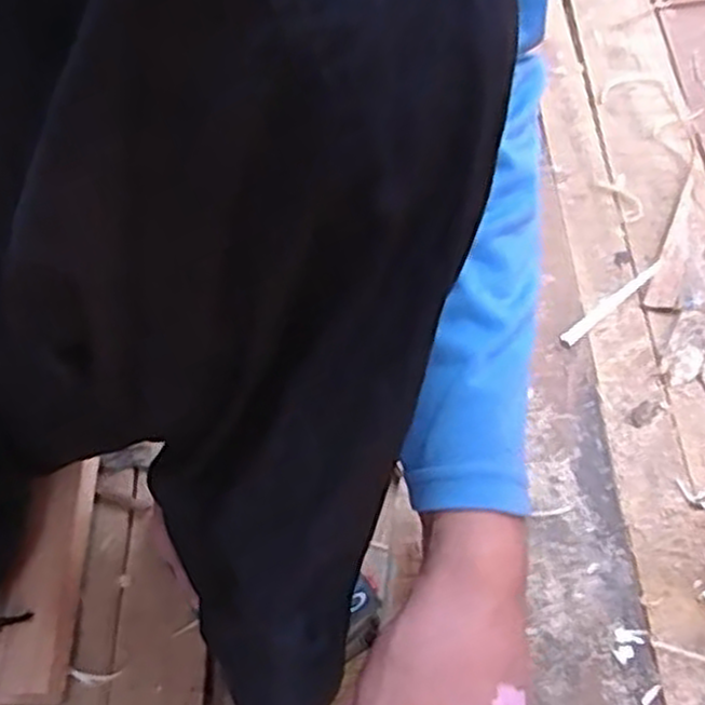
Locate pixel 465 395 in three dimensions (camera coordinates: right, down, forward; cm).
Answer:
(4.3, 1.9, 33.3)

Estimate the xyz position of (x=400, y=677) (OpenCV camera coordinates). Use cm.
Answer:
(1.7, 12.2, 30.0)

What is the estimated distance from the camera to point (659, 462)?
25.56 inches

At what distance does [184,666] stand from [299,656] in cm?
22.9

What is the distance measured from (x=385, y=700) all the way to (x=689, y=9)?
37.45 inches

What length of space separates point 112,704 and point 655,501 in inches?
16.29

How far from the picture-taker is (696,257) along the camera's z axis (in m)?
0.78

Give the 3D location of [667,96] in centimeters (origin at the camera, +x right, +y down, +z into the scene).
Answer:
(31.3, -25.0, 90.7)

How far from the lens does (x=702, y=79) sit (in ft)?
3.09

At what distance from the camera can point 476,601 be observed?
304 mm

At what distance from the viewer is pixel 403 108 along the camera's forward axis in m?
0.19

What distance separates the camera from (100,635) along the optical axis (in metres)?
0.53

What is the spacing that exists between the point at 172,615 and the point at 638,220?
1.803ft

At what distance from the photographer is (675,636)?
56.0cm

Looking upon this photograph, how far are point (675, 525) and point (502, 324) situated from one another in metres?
0.35

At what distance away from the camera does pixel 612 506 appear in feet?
2.03

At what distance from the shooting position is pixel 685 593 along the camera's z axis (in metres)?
0.58
